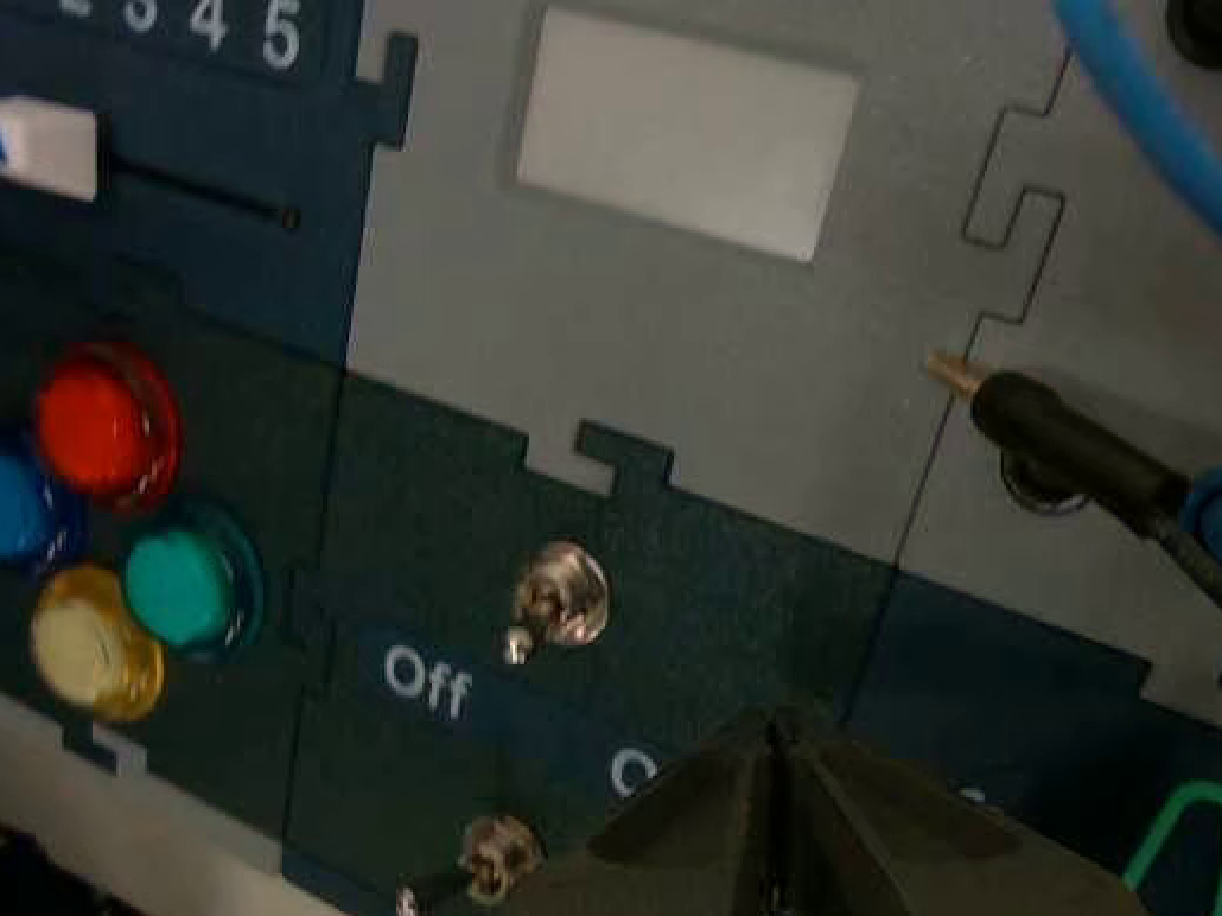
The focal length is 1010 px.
### Someone directly behind the camera, looking where it looks, wants to face the top switch at (29,136). Should they turn left or right?
(A) right
(B) left
B

### Which is nearer to bumping into the top border of the picture: the top switch at (29,136) or the red button at (107,421)?
(A) the top switch
(B) the red button
A

### Suppose a camera move to centre the red button at (107,421) is too small. Which side of centre will the red button at (107,421) still be on, left or right?
(A) right
(B) left
B

